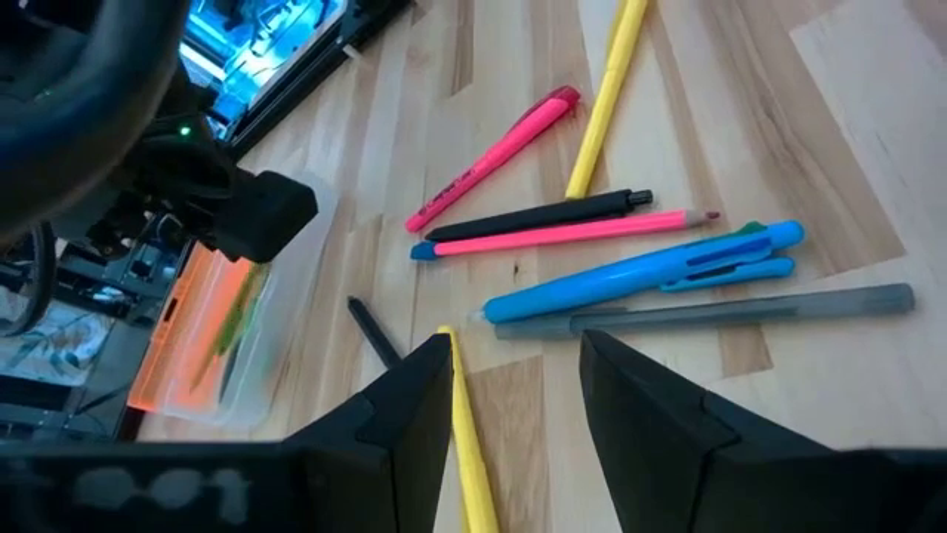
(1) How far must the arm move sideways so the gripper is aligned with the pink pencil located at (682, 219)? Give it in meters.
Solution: 0.072 m to the right.
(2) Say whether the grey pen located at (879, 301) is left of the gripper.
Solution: No.
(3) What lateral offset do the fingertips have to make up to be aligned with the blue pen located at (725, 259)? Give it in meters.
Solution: 0.078 m to the right.
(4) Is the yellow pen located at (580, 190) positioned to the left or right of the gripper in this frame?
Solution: Right.
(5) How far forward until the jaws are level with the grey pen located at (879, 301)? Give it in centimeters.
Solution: 3.0 cm.
